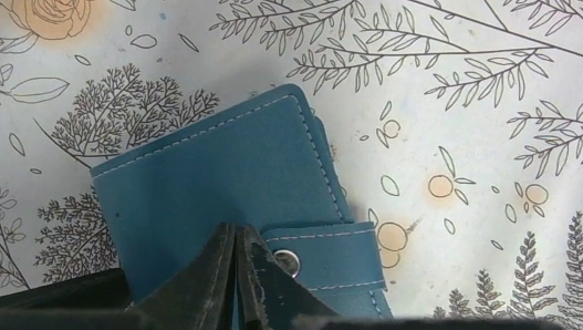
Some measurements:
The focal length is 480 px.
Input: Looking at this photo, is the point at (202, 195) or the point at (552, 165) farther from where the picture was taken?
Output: The point at (552, 165).
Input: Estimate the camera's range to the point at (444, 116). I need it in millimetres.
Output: ~171 millimetres.
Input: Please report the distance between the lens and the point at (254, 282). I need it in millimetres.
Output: ~97 millimetres.
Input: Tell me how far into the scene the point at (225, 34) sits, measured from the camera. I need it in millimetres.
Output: ~161 millimetres.
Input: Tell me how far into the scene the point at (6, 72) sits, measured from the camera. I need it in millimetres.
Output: ~154 millimetres.
